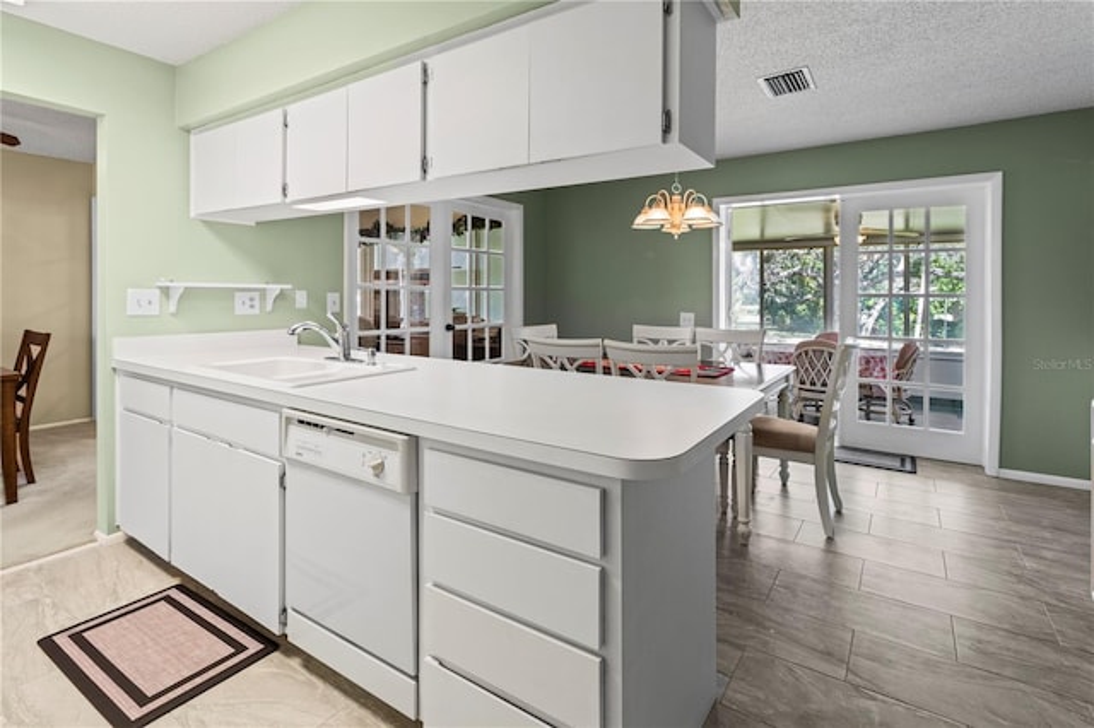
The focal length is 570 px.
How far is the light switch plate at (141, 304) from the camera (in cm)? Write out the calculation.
Endpoints: (125, 302), (160, 302)
Real span ≈ 16.2 cm
Span in the image = 160 - 125 = 35 px
Depth = focal length · real span / span in the image = 570 · 16.2 / 35 = 263.8 cm
